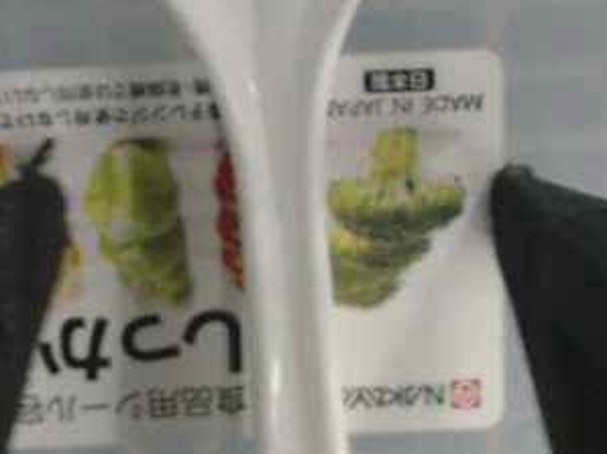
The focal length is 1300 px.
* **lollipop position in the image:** Not in the image.
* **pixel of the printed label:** (416, 220)
